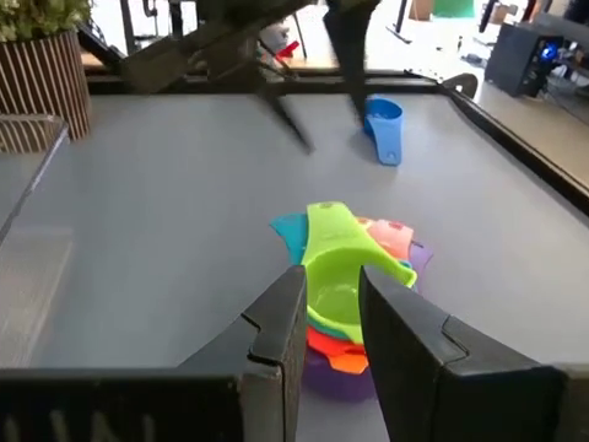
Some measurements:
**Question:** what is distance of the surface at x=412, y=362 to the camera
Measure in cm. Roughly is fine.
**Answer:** 7 cm

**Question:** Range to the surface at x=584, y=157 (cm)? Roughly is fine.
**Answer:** 229 cm

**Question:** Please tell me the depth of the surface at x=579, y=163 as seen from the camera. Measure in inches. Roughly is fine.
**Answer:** 88 in

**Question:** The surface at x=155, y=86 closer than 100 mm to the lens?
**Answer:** nope

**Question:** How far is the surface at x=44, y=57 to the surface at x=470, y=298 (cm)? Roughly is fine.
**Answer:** 46 cm

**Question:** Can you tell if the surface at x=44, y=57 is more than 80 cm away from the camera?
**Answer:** nope

